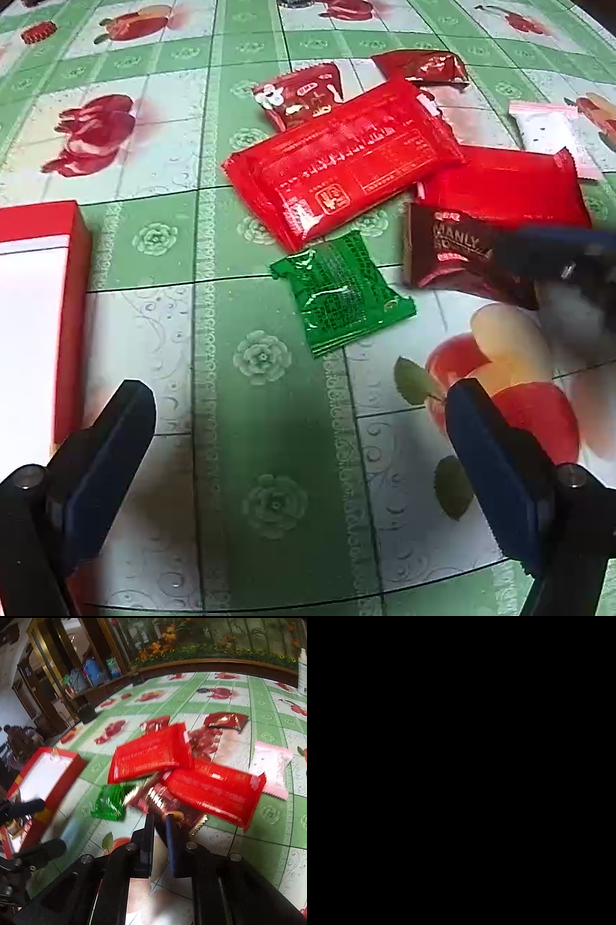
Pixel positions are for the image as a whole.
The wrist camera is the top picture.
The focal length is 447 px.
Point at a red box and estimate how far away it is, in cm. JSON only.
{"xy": [73, 282], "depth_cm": 16.7}
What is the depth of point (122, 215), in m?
0.217
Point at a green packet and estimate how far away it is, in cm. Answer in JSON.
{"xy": [339, 290], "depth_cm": 17.7}
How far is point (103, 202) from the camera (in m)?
0.223
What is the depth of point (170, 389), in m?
0.164
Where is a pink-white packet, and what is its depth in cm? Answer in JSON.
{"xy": [549, 135], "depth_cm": 24.7}
